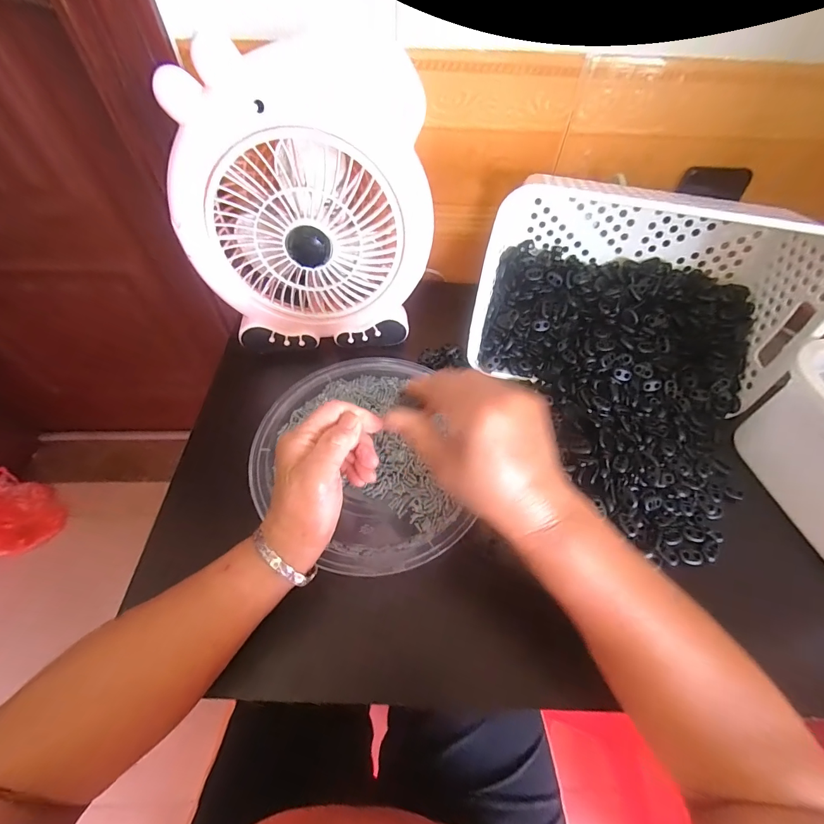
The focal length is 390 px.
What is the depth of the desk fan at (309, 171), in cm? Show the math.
Edge pixels: (295, 36), (295, 347)
Physical size ≈ 31.2 cm
Apparent size = 347 − 36 = 311 px
Depth = focal length × physical size ÷ apparent size = 390 × 31.2 ÷ 311 = 39.1 cm
